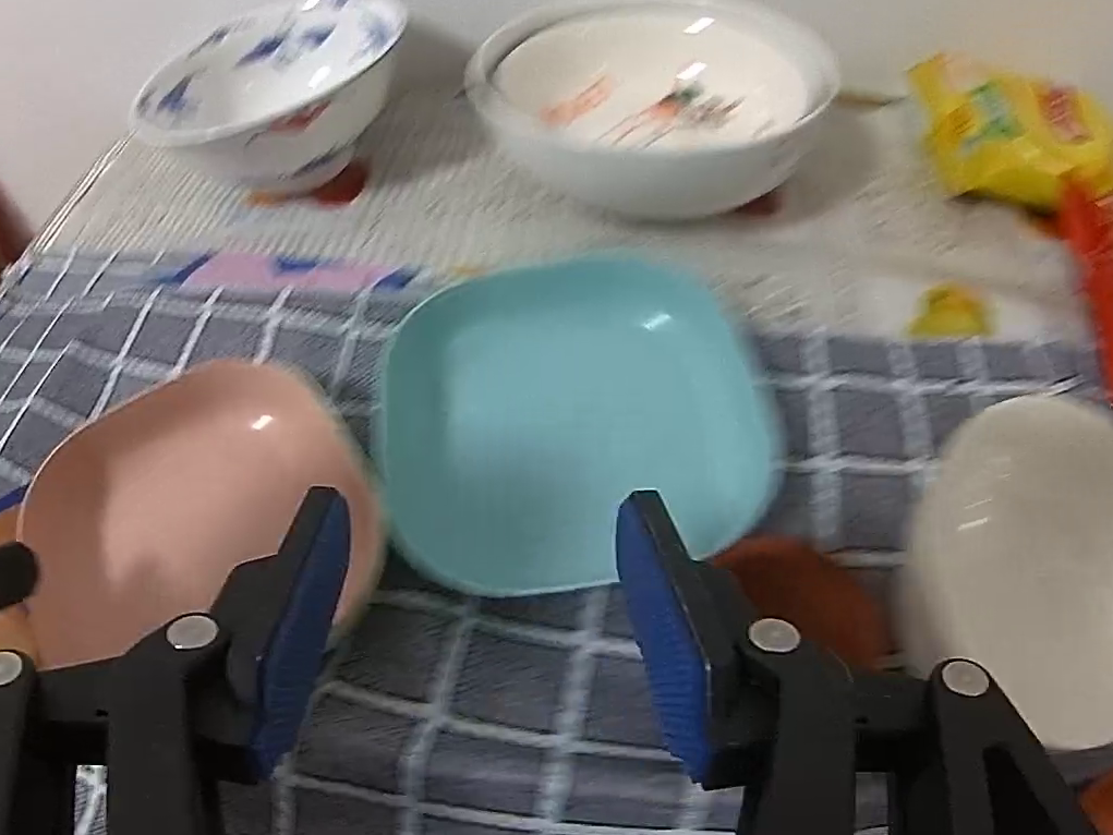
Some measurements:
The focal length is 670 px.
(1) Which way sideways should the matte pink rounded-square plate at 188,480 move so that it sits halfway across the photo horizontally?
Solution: Right.
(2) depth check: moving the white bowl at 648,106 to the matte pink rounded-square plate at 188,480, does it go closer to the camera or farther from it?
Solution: Closer.
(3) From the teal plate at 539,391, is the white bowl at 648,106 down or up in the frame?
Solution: Up.
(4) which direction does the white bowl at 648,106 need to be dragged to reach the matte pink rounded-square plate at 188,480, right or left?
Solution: Left.
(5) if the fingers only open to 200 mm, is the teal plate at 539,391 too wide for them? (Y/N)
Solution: N.
